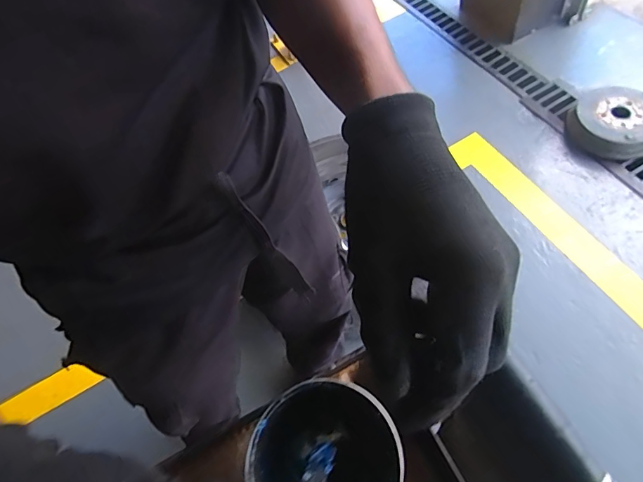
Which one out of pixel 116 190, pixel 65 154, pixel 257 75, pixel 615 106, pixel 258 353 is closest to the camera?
pixel 65 154

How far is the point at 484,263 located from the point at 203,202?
10.42 inches

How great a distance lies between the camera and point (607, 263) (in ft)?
4.307

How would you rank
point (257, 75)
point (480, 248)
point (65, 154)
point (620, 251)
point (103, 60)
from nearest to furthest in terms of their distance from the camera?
1. point (480, 248)
2. point (103, 60)
3. point (65, 154)
4. point (257, 75)
5. point (620, 251)

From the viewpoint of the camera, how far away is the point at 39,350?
1.633 ft

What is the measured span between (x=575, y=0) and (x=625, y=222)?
0.922 m

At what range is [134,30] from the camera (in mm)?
221

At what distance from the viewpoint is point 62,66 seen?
208mm

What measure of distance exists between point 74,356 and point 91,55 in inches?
16.22

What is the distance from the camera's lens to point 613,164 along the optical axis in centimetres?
143.3

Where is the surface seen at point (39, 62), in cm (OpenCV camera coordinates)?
(-13.0, -8.2, 20.1)

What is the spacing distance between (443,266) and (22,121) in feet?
0.721

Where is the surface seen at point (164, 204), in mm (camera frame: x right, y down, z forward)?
(-126, -31, 356)

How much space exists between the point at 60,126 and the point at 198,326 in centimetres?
30.9

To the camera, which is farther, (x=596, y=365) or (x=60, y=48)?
(x=596, y=365)

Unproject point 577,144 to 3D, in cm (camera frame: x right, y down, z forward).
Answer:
(91.0, -34.5, 149.6)

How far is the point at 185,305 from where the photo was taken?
0.467 metres

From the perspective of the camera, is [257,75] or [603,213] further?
[603,213]

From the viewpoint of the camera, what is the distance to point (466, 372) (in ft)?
0.669

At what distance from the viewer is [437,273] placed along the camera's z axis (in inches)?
8.38

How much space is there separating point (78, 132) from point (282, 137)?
213 millimetres

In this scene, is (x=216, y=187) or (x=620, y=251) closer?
(x=216, y=187)

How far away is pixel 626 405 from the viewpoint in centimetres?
113.4
